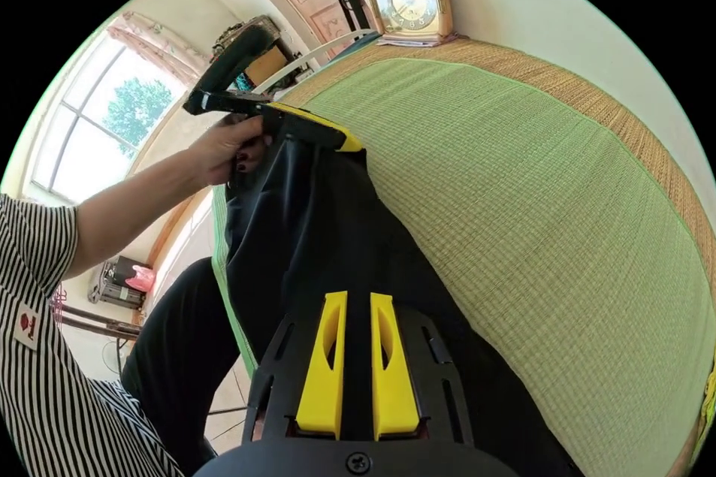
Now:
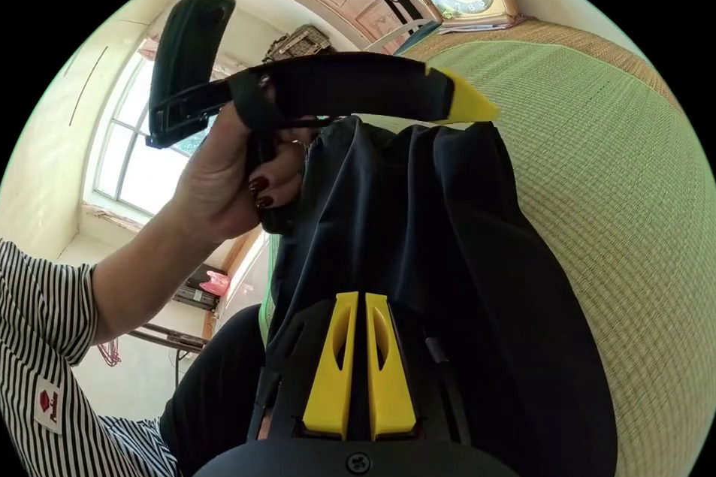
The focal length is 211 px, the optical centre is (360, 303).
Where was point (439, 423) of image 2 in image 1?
on the gripper
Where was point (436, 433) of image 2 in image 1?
on the gripper
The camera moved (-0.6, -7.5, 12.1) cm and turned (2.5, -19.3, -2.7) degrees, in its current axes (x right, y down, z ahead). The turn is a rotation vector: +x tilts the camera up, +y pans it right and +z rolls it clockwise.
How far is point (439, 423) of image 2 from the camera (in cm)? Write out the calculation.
Match in image 1: it moves with the camera, so can't triangulate
Depth by eye ~ 6.0 cm
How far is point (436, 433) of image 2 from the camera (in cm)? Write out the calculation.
Match in image 1: it moves with the camera, so can't triangulate
Depth by eye ~ 5.7 cm
